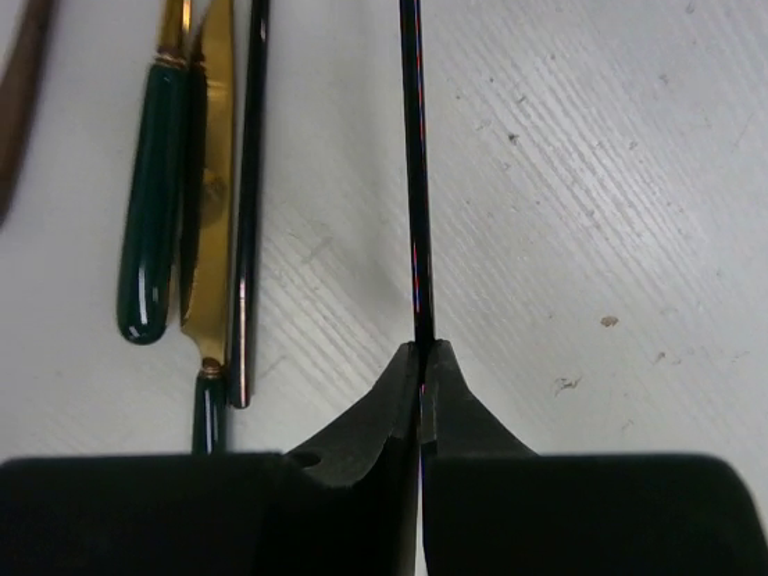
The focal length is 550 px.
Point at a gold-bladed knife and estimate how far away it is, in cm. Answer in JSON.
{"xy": [211, 143], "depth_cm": 15.6}
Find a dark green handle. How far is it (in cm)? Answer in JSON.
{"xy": [149, 233], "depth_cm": 15.7}
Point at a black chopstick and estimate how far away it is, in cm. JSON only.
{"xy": [242, 333], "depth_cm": 17.3}
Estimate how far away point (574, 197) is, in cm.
17.1
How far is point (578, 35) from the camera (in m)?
0.156
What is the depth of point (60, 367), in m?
0.176
